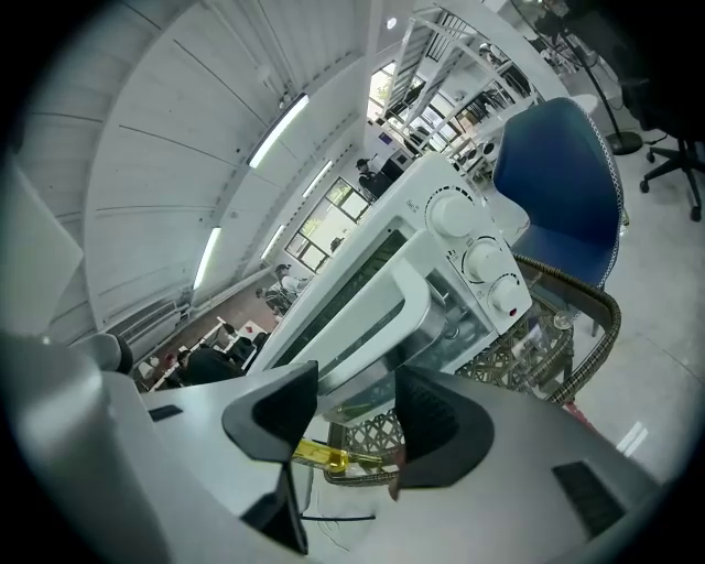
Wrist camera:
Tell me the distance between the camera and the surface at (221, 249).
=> About 2.92 metres from the camera.
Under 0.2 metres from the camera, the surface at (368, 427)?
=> no
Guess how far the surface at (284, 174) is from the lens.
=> The depth is 3.14 metres.
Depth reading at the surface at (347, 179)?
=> Somewhere near 4.16 metres.
